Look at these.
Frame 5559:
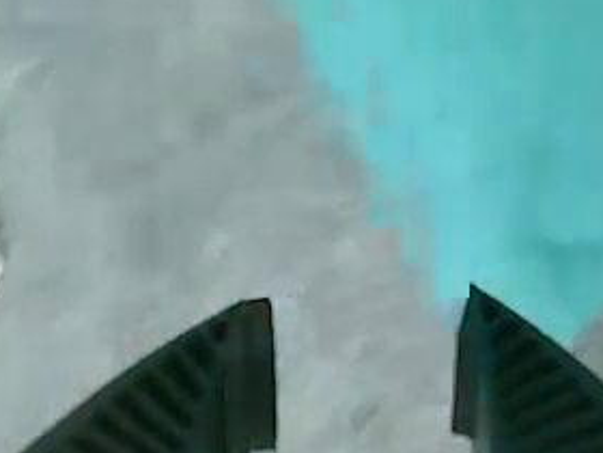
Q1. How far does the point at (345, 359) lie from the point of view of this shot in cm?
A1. 22.6

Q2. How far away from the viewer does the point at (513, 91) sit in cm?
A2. 20.3

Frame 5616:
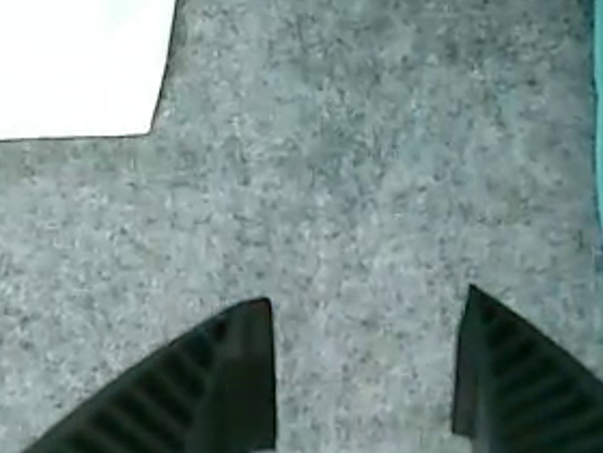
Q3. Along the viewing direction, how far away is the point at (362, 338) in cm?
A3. 21.3

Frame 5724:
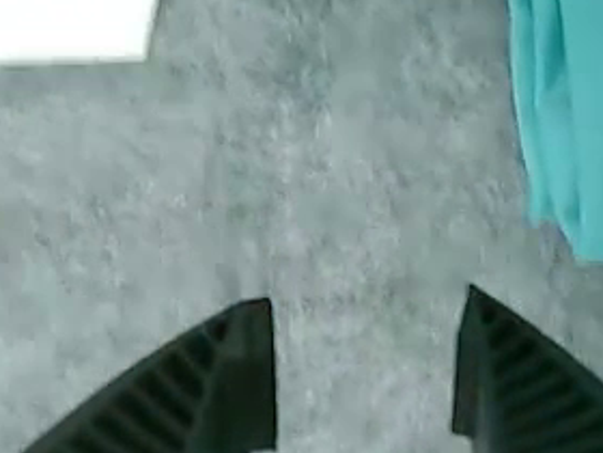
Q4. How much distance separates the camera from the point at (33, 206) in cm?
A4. 25.8

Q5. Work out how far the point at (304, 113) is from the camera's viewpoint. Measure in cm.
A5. 24.5

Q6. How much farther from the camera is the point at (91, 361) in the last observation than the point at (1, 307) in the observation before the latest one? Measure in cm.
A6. 4.7

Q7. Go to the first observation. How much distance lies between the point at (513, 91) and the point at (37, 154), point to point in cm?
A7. 10.6

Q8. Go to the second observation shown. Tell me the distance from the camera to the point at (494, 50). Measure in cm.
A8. 19.4

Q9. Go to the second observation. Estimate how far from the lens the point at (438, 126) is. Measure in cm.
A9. 19.9

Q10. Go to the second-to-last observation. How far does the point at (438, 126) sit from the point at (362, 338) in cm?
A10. 4.9

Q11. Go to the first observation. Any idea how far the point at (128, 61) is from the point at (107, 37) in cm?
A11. 0.7

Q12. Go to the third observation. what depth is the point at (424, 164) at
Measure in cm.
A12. 24.5

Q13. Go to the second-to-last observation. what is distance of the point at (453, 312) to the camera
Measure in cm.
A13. 21.0

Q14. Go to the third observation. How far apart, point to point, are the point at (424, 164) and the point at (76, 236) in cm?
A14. 9.3

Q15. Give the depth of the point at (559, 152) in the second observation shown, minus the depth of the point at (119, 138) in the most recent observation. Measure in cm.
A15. -5.3

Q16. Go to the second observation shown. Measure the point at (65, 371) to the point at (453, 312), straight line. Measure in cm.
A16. 8.7

